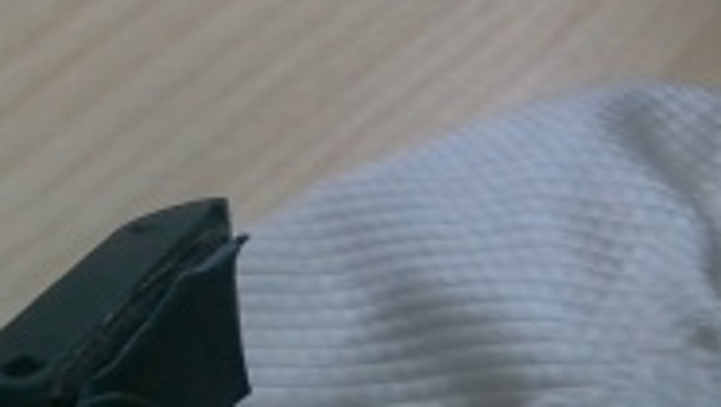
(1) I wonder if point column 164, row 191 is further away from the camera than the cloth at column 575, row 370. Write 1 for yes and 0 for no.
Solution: 1
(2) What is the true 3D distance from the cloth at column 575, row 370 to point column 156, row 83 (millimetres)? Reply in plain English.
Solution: Around 106mm, point to point.
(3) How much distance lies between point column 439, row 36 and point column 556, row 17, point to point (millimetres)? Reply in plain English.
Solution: 25mm or so.
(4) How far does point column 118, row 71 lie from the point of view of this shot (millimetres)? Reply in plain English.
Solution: About 173mm from the camera.
